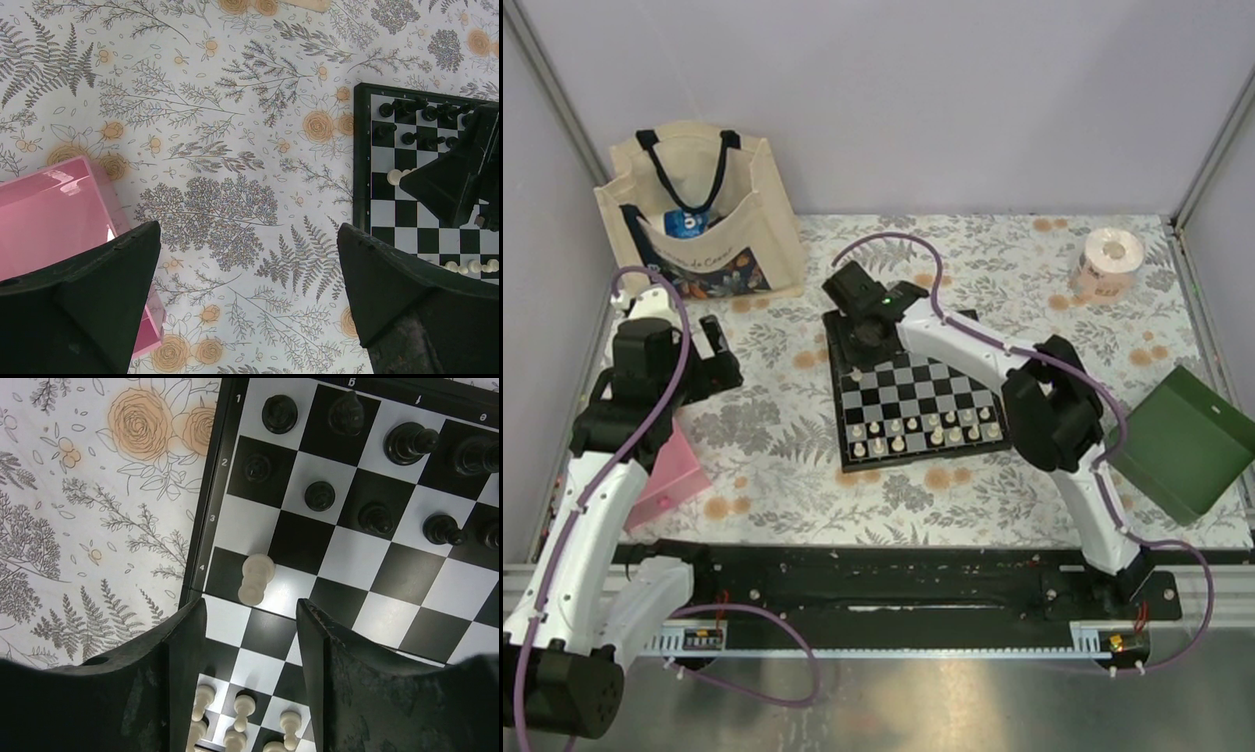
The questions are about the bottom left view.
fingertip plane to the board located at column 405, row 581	2.4 centimetres
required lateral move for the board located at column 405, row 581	right
